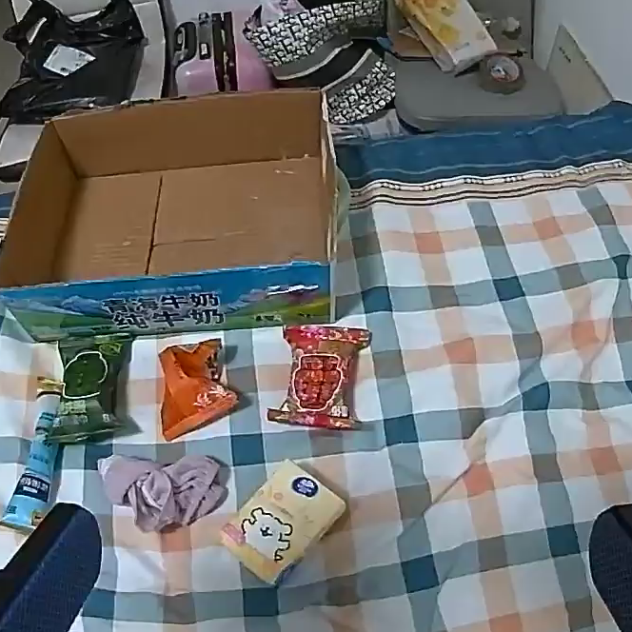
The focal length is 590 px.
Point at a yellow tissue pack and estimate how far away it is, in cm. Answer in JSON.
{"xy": [284, 520], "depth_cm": 48.6}
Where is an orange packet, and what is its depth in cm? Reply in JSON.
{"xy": [195, 401], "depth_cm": 52.7}
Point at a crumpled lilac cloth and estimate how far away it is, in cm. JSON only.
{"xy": [165, 491], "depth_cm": 47.8}
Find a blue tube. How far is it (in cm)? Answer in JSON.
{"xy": [33, 480], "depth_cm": 47.9}
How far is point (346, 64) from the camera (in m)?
1.150
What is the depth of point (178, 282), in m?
0.502
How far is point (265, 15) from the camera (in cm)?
116.7
